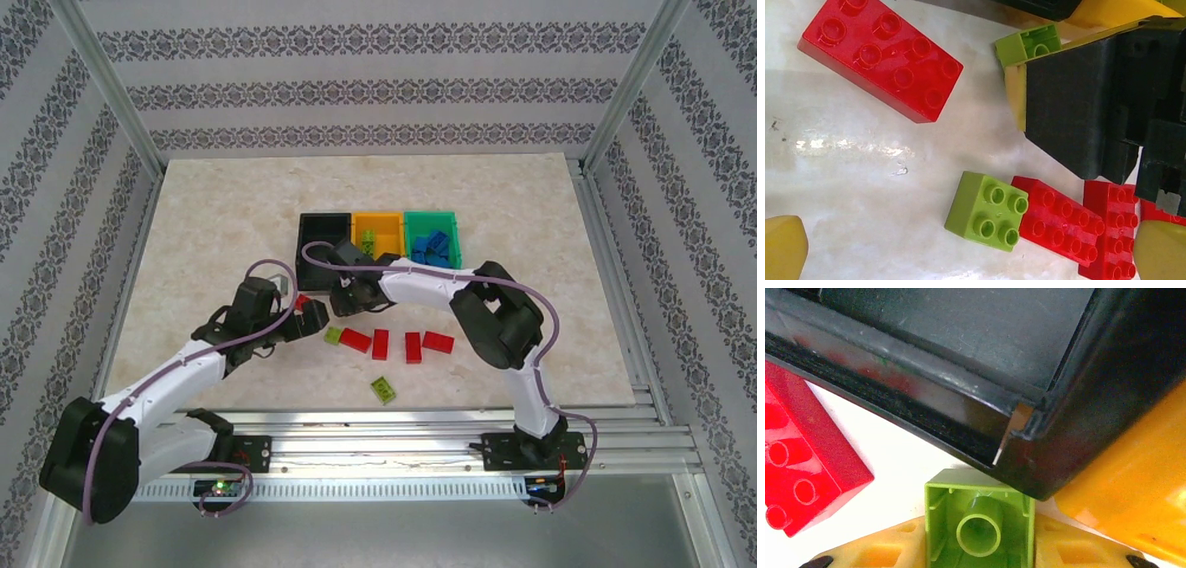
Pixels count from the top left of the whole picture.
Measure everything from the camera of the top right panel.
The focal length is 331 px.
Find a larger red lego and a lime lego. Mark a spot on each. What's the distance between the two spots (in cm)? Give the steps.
Larger red lego: pixel (881, 49), depth ≈ 13.6 cm
Lime lego: pixel (988, 210), depth ≈ 16.1 cm
Difference in the image plane ≈ 8.7 cm
Depth difference = 16.1 - 13.6 = 2.5 cm
Distance = √(difference in the image plane² + depth difference²) = √(8.7² + 2.5²) = 9.1 cm
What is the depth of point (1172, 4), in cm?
24.2
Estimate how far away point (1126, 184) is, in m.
0.224
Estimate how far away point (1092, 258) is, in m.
0.193
